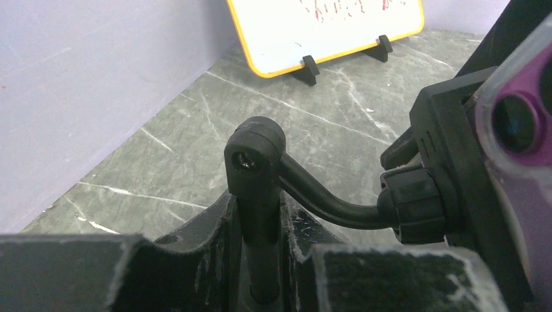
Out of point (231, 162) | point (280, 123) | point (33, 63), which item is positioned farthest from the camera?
point (280, 123)

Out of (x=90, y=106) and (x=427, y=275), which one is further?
(x=90, y=106)

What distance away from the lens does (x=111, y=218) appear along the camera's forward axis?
0.812 ft

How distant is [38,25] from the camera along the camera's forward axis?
22.8cm

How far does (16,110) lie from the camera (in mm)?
226

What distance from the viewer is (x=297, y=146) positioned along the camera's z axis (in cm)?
31.4

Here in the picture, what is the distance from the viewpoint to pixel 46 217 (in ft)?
0.816

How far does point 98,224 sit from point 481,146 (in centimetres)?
27.6

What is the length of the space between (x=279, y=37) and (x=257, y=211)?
1.083 ft

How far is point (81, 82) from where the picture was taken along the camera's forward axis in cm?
27.1

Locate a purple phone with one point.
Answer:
(514, 117)

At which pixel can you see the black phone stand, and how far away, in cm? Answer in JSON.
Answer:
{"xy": [256, 156], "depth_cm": 9.5}

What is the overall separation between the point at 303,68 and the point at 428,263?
39.2 cm

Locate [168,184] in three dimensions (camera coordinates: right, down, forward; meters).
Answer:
(-0.105, 0.026, 0.276)

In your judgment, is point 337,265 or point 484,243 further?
point 484,243

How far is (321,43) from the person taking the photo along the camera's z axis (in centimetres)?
40.9

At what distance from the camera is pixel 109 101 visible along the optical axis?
30.2 cm

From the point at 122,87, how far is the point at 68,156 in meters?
0.094

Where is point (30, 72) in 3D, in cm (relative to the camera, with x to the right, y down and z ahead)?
(-20.3, -7.1, 23.0)
